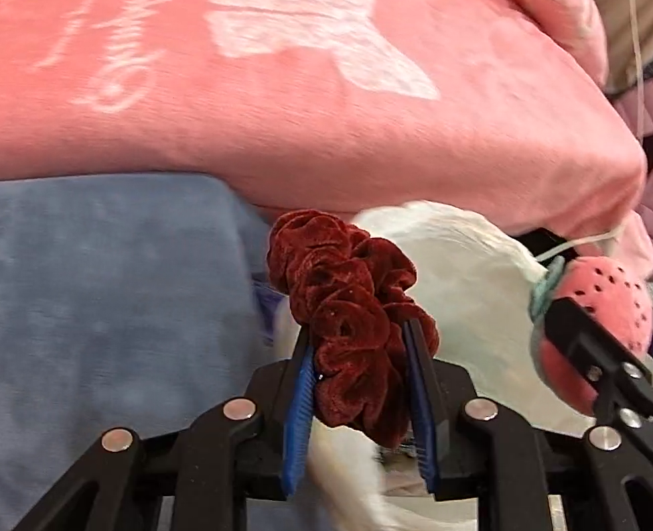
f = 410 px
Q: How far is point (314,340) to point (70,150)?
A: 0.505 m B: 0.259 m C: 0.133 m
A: B
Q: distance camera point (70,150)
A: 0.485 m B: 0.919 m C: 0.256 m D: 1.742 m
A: C
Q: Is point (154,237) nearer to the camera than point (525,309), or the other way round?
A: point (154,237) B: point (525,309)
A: A
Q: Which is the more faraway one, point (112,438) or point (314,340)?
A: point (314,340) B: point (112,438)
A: A
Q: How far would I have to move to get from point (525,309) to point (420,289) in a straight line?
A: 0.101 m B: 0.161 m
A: A
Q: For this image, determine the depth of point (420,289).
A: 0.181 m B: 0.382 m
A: B
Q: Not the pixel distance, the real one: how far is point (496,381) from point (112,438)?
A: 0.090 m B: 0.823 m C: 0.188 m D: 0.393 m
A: D
